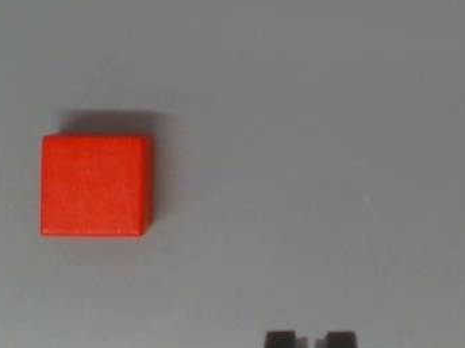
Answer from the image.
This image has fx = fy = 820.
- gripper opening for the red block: 4.6 centimeters
